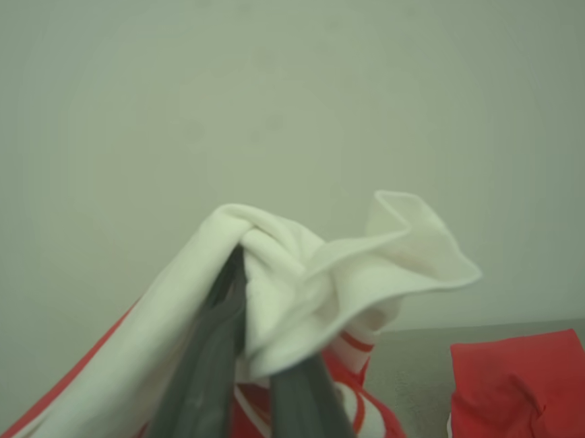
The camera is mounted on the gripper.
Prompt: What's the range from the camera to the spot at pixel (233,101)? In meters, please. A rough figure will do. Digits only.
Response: 0.49

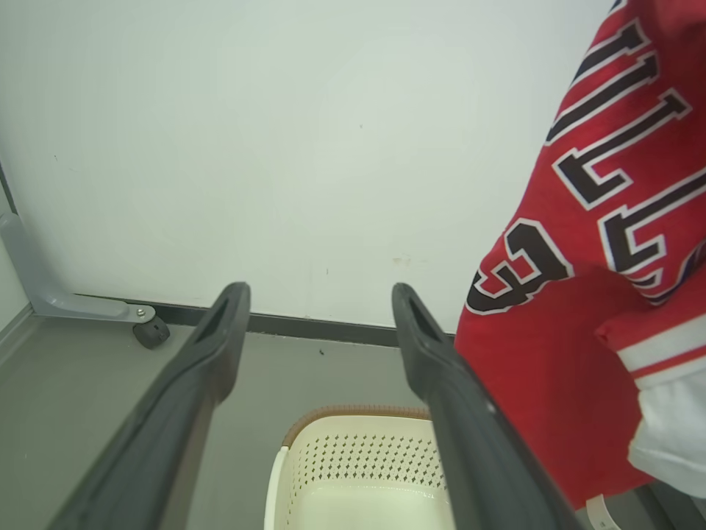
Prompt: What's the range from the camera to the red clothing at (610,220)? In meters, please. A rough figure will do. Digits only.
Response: 0.15

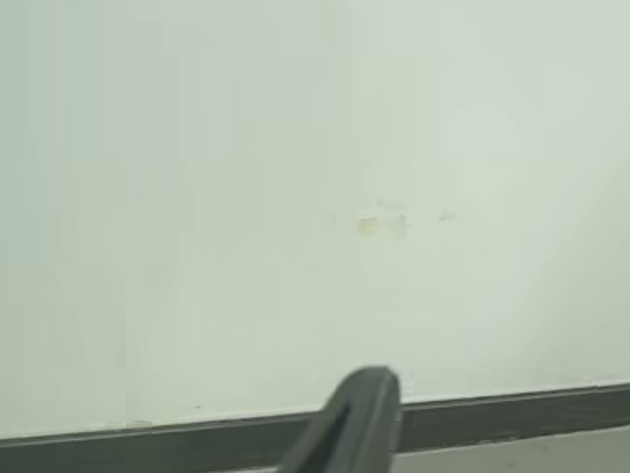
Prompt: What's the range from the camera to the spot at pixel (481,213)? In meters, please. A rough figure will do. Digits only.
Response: 0.50

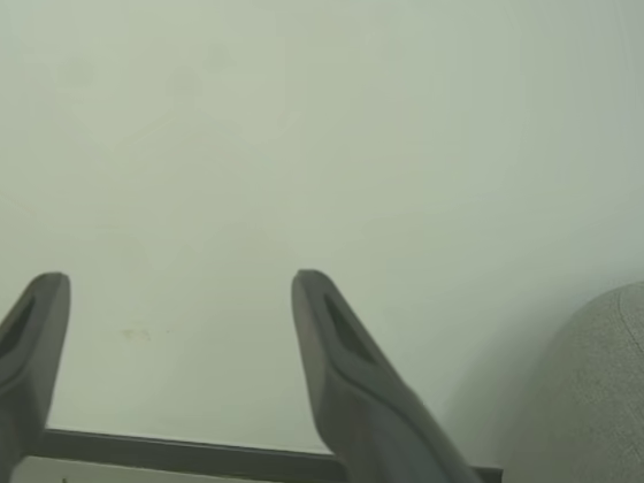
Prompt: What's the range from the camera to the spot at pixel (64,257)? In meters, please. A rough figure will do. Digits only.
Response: 0.56

